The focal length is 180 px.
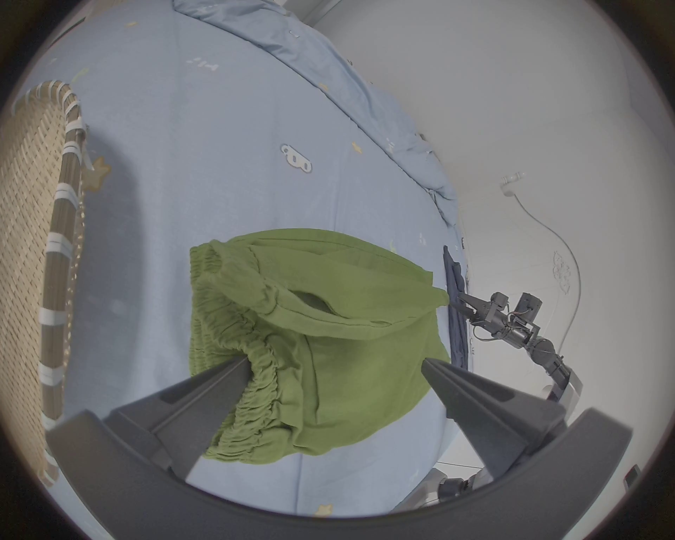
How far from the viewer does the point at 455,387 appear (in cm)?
6.1

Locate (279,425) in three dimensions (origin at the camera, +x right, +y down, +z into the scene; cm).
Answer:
(-3.8, 10.3, 9.3)

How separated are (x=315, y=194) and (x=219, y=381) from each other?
22.9 cm

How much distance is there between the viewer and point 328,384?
129 mm

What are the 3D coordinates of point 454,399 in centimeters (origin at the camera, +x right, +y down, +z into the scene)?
(5.2, 5.7, 6.0)

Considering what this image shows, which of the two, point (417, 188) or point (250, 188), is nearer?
point (250, 188)

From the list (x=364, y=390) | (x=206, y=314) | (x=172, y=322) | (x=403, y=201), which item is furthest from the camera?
(x=403, y=201)

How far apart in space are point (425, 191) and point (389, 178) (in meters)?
0.36

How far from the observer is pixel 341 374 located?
0.458ft

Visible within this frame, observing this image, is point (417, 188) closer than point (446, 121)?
Yes

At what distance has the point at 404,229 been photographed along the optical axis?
0.41m

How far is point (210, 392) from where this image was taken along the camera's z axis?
0.176ft

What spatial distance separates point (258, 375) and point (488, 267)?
120.4 centimetres

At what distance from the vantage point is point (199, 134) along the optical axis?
0.13 m

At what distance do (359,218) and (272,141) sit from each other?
173 millimetres

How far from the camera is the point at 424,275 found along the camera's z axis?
16.45 inches

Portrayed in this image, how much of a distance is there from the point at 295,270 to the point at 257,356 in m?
0.07

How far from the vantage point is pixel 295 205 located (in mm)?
207

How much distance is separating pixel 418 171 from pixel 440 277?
37.6cm

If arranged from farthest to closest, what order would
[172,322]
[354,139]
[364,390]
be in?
[354,139], [364,390], [172,322]

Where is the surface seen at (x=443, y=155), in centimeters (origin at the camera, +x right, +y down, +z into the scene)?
(97.6, -104.8, 134.4)

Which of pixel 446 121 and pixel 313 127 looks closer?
pixel 313 127

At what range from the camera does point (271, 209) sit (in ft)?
0.60
